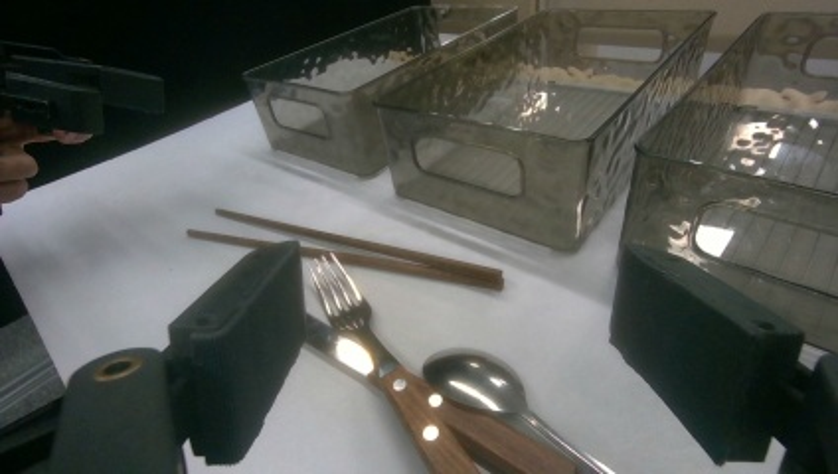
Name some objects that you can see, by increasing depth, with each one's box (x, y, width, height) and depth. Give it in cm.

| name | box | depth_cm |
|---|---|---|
| knife with wooden handle | [306, 314, 269, 160] | 16.7 |
| clear gray plastic bin | [623, 14, 215, 338] | 17.1 |
| fork with wooden handle | [310, 255, 168, 219] | 18.2 |
| metal spoon | [423, 350, 190, 124] | 20.3 |
| brown wooden chopstick | [215, 209, 287, 75] | 26.1 |
| brown wooden chopstick | [188, 229, 314, 61] | 27.4 |
| clear gray plastic bin | [243, 6, 275, 170] | 34.9 |
| clear gray plastic bin | [376, 10, 337, 241] | 41.1 |

